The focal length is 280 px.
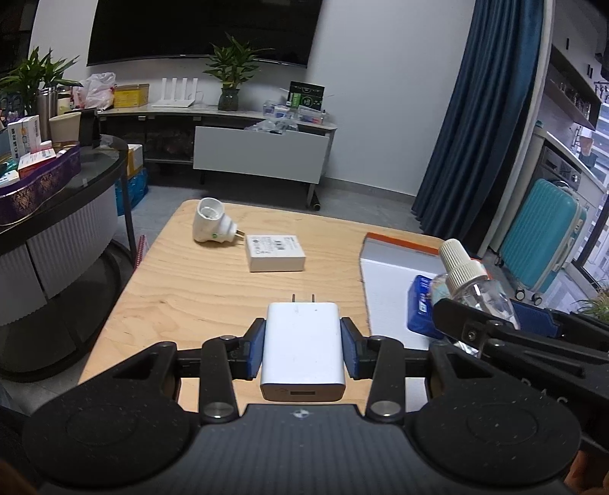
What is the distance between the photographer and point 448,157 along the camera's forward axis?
4.220ft

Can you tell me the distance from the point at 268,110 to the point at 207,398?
54.41 inches

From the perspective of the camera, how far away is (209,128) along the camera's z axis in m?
1.021

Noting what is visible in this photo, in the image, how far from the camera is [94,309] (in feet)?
2.044

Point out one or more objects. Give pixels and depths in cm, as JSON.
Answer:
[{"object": "wooden table", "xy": [213, 288], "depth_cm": 31.7}, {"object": "dark blue pack", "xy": [420, 308], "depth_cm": 30.8}, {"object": "flat white box", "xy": [275, 252], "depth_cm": 35.8}, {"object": "white charger", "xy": [303, 350], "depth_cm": 12.0}, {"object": "white plug adapter", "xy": [211, 225], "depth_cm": 35.9}]

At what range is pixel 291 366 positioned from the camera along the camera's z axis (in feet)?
0.376

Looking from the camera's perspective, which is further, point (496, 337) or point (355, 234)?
point (355, 234)

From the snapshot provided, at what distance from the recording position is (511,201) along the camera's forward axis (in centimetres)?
131.6

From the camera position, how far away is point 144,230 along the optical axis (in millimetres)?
981

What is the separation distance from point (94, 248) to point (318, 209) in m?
1.086

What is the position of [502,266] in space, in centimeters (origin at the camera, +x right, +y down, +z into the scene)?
(116.0, 3.7, 134.7)

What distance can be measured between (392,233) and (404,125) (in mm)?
1251

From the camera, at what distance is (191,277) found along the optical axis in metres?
0.324

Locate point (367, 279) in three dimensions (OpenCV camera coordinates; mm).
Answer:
(91, 26, 389)

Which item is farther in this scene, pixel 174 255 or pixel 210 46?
pixel 210 46

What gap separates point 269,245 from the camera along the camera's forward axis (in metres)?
0.369

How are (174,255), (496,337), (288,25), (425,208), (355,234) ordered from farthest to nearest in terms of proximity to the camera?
(425,208), (288,25), (355,234), (174,255), (496,337)

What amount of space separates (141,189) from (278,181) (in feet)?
2.520
